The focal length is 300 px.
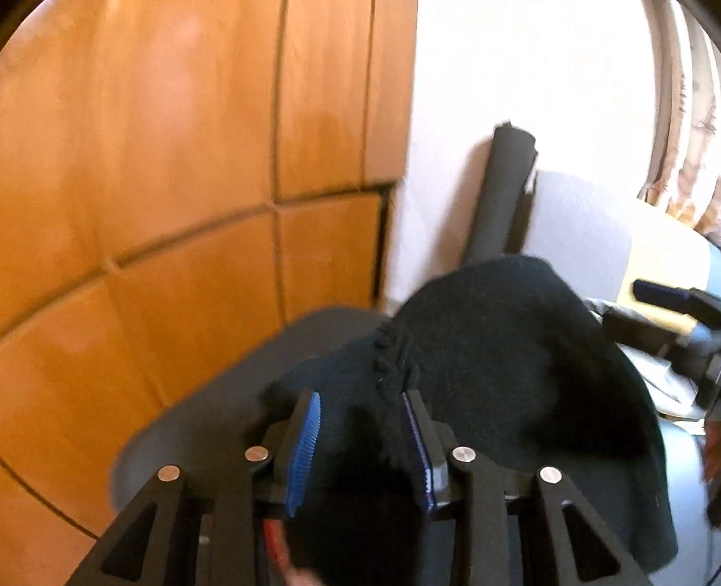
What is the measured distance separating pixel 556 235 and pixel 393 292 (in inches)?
32.47

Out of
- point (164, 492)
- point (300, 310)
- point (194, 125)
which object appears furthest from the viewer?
point (300, 310)

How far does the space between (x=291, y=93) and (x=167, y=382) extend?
2.014 ft

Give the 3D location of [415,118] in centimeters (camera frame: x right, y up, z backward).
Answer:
(22.1, 71.2, -104.8)

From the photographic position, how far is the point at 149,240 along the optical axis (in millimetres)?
362

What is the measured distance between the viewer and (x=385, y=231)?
0.987 metres

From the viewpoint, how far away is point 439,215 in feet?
3.853

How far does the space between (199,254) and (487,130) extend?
3.438 feet

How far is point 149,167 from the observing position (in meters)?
0.321

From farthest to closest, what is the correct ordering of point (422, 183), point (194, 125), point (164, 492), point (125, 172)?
point (422, 183) > point (194, 125) > point (125, 172) > point (164, 492)

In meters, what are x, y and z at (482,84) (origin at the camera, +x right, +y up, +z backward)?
(0.458, 0.802, -0.863)

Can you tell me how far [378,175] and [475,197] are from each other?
0.408m

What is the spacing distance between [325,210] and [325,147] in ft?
0.528

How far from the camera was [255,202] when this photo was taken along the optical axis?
532 mm

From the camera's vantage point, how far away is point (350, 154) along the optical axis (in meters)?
0.763

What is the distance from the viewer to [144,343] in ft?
1.280

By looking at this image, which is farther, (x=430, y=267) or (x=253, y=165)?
(x=430, y=267)

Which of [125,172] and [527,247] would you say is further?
[527,247]

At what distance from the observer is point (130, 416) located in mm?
376

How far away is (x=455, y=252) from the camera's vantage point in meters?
1.199

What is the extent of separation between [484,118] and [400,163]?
38.5 cm

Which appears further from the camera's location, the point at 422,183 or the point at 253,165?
the point at 422,183

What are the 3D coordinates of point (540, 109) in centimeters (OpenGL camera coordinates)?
(65.5, 69.1, -79.6)
